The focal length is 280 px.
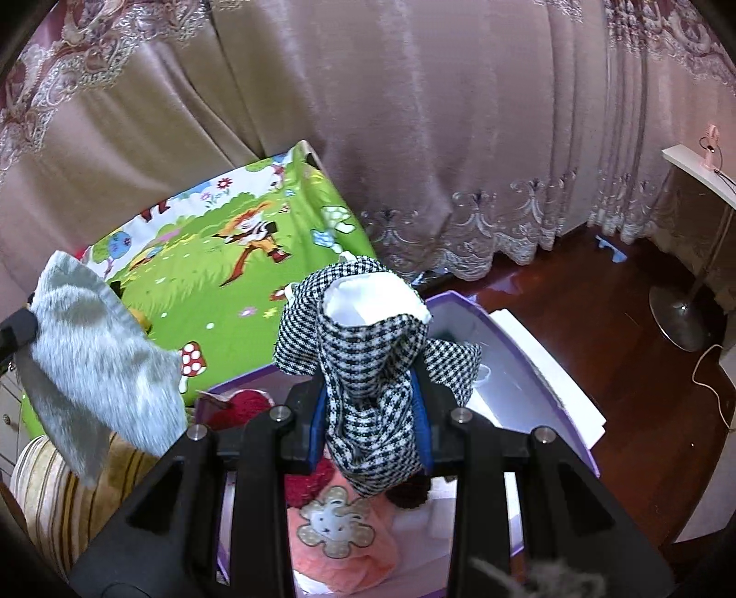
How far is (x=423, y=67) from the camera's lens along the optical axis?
51.2 cm

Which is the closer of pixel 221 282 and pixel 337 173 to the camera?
pixel 221 282

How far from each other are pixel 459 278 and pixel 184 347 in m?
1.022

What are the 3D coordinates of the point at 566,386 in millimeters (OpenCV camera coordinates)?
(239, 124, 273)

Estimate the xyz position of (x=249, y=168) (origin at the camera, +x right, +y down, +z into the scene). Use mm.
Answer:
(-331, -319, 668)

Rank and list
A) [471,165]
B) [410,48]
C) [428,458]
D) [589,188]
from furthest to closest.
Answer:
[589,188] → [471,165] → [410,48] → [428,458]

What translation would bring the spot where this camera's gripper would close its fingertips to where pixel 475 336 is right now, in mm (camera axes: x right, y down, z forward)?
(112, 19, 163)

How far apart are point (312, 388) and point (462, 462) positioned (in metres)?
0.055

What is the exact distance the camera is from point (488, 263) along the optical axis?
987 millimetres

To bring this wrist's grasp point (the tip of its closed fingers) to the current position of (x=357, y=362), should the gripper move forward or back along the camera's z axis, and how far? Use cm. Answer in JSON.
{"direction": "back", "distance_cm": 3.9}

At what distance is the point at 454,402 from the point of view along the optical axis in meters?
0.083

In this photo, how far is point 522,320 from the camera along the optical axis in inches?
38.11

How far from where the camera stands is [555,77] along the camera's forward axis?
1.747ft

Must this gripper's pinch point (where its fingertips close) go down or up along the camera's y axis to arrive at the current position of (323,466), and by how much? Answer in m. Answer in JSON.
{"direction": "down", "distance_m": 0.125}

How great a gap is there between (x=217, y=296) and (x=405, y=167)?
56.5 cm

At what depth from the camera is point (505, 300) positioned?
41.12 inches

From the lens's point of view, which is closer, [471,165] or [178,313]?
[178,313]

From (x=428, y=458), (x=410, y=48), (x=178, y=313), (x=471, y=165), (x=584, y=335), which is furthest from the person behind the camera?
(x=584, y=335)

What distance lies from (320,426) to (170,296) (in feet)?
1.469

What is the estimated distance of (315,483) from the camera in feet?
0.655

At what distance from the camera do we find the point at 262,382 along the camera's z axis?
0.262 metres

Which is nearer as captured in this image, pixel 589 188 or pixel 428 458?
pixel 428 458

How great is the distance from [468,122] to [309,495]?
31.85 inches

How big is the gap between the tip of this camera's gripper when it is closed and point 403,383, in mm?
33

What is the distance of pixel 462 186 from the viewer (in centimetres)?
77.6

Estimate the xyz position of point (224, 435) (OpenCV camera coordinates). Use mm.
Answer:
(-45, 45, 69)

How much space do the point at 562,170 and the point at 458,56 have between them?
1.971 feet
